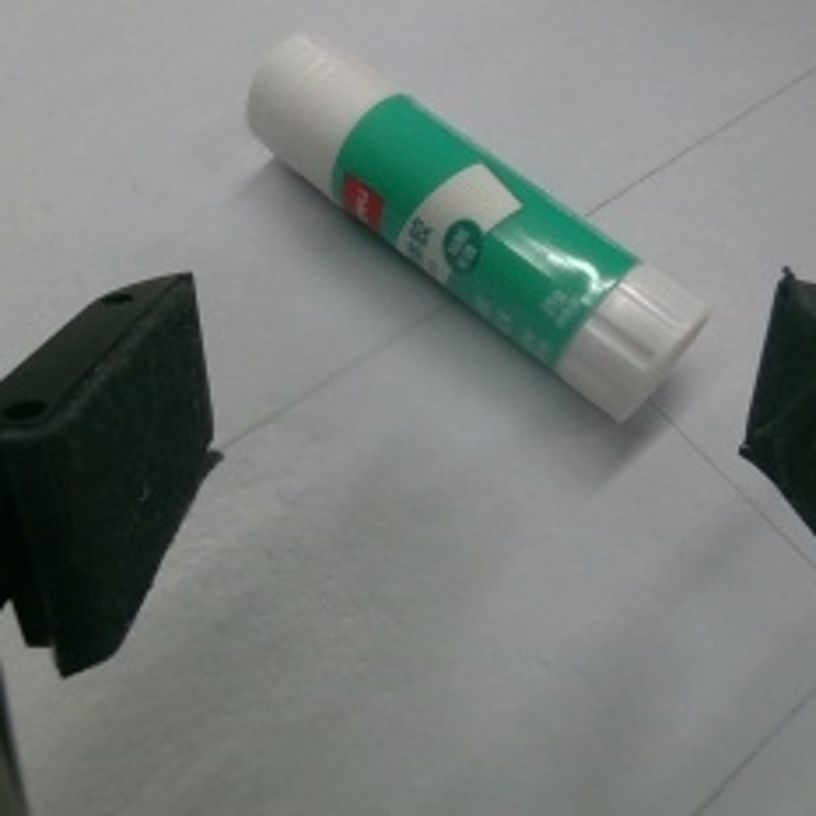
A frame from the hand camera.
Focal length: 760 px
I need the width of the glue stick.
2.3 cm
